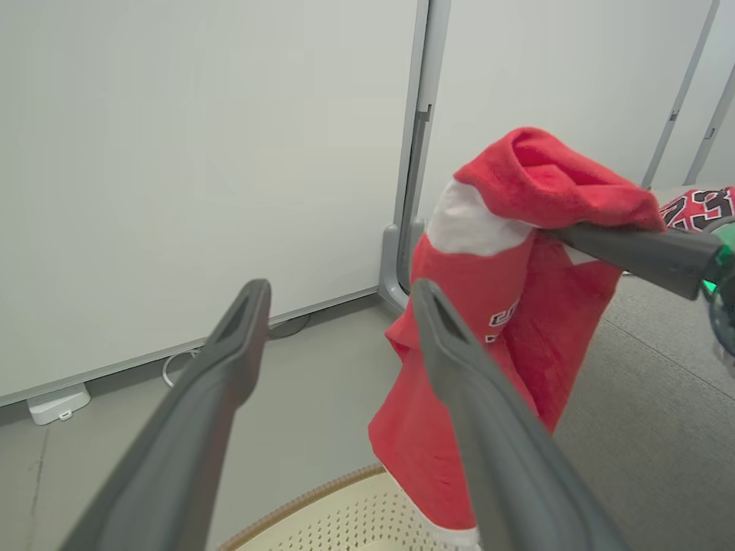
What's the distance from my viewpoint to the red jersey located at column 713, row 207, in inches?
17.3 inches
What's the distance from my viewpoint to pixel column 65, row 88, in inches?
17.6 inches
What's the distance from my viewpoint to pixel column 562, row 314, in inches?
7.3 inches
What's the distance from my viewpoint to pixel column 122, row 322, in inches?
25.0 inches
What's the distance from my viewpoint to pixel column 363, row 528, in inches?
18.9 inches
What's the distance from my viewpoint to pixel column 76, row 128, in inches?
18.6 inches
